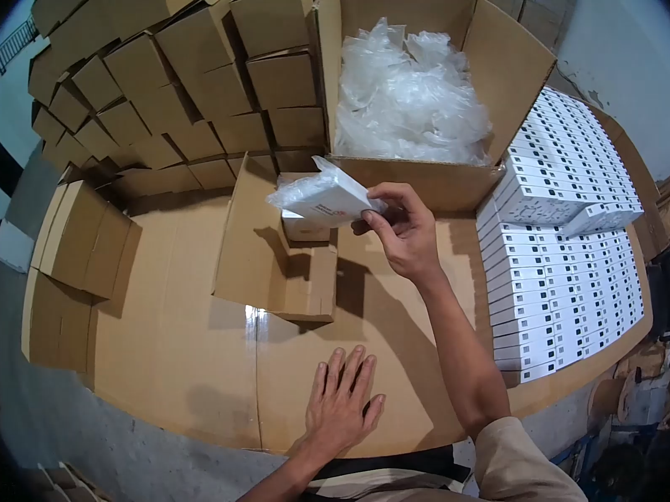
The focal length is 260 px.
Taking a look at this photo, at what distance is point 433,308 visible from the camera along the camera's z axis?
1.005 ft

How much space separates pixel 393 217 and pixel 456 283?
0.207 meters

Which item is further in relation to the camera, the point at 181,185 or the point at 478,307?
the point at 181,185

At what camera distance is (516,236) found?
1.216 ft

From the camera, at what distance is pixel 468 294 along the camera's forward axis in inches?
16.59

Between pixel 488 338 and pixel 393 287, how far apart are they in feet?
0.670

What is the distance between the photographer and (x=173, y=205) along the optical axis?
0.493m

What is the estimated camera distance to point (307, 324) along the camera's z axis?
0.408 meters

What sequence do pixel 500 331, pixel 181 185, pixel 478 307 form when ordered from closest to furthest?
1. pixel 500 331
2. pixel 478 307
3. pixel 181 185

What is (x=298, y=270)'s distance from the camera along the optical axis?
443 millimetres

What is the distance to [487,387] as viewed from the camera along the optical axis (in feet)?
0.866

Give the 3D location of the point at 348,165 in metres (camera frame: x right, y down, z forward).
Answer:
(0.020, -0.125, 0.361)

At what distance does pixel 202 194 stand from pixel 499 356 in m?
0.670

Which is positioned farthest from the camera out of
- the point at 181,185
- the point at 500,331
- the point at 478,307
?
the point at 181,185

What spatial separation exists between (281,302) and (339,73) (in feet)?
1.325

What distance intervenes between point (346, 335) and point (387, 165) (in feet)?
0.906

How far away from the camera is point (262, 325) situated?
1.358 ft

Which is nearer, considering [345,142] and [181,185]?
[345,142]

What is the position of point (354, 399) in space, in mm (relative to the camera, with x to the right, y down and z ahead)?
(29, 224, 339)

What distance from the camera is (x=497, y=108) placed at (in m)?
0.349

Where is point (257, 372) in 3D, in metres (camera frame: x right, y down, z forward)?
(-0.129, 0.204, 0.383)

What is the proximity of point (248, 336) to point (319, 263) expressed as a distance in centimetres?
17.9
